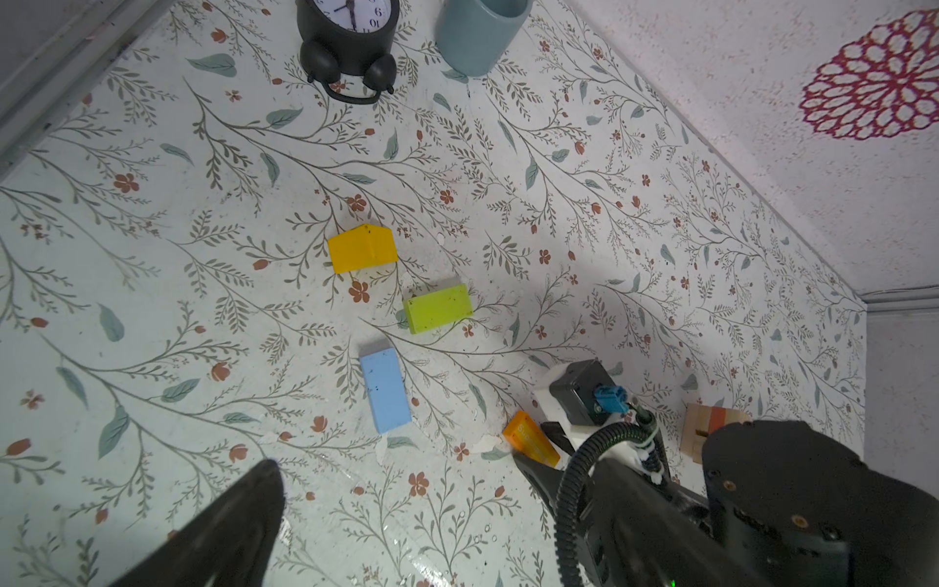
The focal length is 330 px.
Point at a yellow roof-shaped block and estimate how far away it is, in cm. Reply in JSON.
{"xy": [362, 248], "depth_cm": 27.2}
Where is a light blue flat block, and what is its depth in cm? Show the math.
Position in the image: (385, 389)
Edges: (368, 395), (403, 386)
Apparent size = √((403 − 368)² + (395 − 386)²) = 36 px
Physical size ≈ 2.9 cm
Depth = focal length × physical size / apparent size = 330 × 2.9 / 36 = 26.6 cm
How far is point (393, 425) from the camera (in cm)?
27.1
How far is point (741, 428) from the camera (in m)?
0.167
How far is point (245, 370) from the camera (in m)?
0.251
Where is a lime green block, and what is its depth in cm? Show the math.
Position in the image: (438, 307)
Edges: (407, 318), (469, 299)
Apparent size = √((469 − 407)² + (318 − 299)²) = 65 px
Physical size ≈ 6.1 cm
Depth = focal length × physical size / apparent size = 330 × 6.1 / 65 = 31.0 cm
